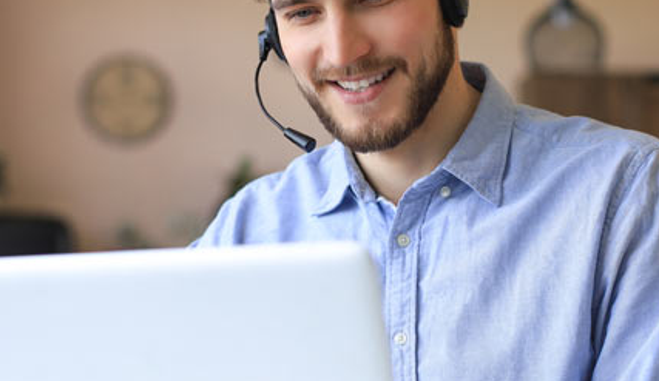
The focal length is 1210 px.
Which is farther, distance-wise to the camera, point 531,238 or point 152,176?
point 152,176

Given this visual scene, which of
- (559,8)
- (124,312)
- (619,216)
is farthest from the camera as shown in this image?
(559,8)

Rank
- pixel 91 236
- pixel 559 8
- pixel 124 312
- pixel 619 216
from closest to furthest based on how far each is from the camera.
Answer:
1. pixel 124 312
2. pixel 619 216
3. pixel 559 8
4. pixel 91 236

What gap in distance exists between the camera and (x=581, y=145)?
4.51 ft

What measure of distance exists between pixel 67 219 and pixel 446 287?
4389 mm

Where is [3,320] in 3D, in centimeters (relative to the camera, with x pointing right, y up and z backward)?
(-24, -9, -88)

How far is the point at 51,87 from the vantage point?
5.61 meters

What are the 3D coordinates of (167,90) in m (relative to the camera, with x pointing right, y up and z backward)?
(-0.76, 0.47, -5.67)

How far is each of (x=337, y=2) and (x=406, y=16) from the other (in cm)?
8

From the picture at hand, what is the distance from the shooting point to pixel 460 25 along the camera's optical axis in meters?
1.50

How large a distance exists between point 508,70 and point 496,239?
455 cm

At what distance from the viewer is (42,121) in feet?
18.3

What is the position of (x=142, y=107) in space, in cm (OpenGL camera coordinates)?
(-88, 39, -564)

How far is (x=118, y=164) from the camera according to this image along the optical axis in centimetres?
563

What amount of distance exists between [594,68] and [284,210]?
350 cm

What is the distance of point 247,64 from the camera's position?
5760 millimetres

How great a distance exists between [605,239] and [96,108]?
4564 mm

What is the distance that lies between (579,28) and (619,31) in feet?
4.83

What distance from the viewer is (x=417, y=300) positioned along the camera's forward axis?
1362mm

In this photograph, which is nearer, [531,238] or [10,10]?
[531,238]

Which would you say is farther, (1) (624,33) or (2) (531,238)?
(1) (624,33)

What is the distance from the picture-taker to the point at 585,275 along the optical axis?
4.18 feet

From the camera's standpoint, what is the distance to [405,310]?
136 centimetres
